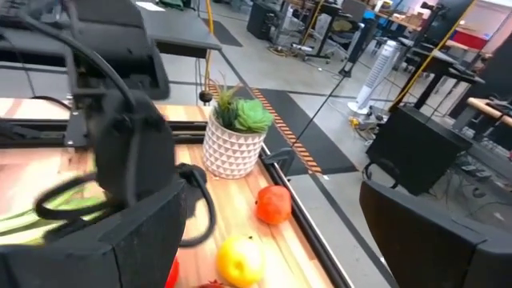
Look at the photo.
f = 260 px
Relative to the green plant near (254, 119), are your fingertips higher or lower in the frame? lower
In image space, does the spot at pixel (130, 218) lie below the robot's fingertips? yes
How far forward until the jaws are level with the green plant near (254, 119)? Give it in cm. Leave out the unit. 41.6
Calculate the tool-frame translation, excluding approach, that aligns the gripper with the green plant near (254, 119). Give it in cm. left by 1.0 and down by 8.1
